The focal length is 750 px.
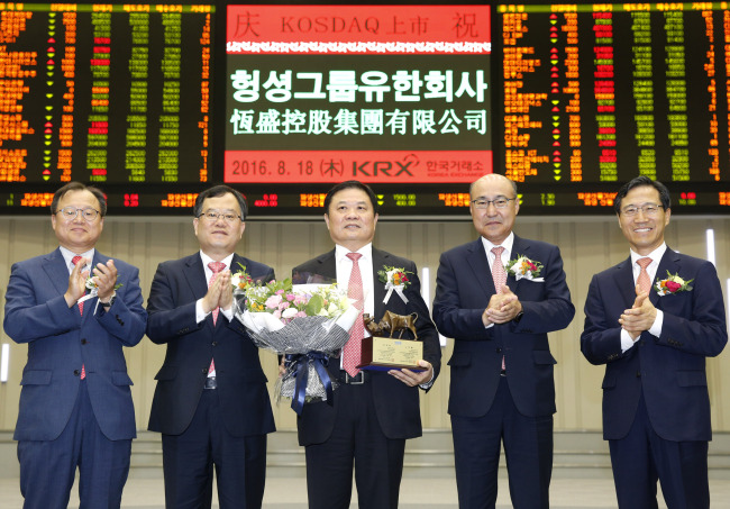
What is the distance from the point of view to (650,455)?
2.69m

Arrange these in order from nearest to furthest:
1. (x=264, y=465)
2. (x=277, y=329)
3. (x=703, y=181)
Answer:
(x=277, y=329), (x=264, y=465), (x=703, y=181)

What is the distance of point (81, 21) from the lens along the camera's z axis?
4969 mm

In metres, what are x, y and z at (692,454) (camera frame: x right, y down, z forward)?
(1.15, 0.70, 2.62)

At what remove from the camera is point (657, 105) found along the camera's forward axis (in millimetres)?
4828

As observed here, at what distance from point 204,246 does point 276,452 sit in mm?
2836

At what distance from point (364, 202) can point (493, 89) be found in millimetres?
2362

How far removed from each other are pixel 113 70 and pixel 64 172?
744mm

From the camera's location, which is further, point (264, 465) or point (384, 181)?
point (384, 181)

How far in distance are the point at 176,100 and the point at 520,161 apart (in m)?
2.27

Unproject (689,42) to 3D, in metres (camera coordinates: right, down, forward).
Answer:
(2.11, -1.38, 4.87)

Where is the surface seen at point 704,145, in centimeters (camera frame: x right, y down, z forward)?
(218, -70, 479)

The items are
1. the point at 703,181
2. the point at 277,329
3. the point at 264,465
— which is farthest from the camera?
the point at 703,181

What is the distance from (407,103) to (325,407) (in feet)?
9.05

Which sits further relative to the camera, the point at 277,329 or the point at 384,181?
the point at 384,181

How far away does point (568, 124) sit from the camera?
4844 millimetres

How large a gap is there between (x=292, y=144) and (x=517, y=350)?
2.59 meters

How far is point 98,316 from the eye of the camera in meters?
2.66

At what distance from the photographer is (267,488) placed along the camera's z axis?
495 cm

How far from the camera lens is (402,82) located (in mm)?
4906

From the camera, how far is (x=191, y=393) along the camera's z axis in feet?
8.75

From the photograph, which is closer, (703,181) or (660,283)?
(660,283)

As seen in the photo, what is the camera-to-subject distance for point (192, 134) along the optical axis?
4.88 metres
